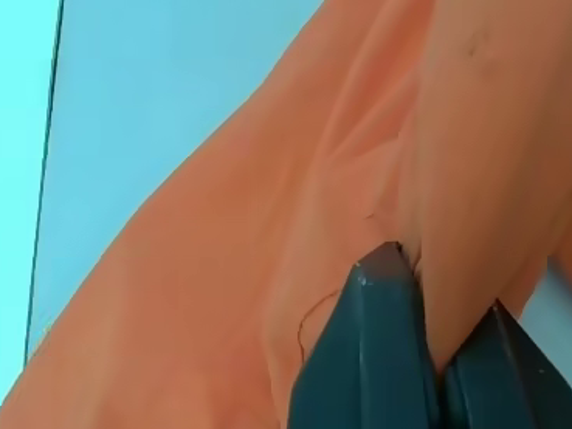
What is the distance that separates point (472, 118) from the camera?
0.07 metres

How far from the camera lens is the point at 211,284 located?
15.2 cm

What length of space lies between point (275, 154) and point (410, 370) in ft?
0.34

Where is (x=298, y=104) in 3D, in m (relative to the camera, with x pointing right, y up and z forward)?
(0.003, 0.029, 0.162)

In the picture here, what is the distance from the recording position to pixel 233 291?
14.9 cm

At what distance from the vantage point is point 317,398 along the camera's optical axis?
65 millimetres

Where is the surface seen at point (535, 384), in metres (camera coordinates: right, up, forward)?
(0.027, -0.019, 0.064)

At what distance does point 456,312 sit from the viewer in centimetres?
6.9

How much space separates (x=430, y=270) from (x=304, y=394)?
0.066 feet

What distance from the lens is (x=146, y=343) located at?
0.499ft

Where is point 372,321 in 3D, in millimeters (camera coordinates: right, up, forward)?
(10, -12, 69)

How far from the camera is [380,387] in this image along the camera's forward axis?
6.3cm

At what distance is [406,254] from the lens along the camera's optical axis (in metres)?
0.07

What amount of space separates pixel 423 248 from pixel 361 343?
1.4 cm

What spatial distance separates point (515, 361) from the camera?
0.07m

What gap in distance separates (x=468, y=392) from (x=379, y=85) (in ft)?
0.29
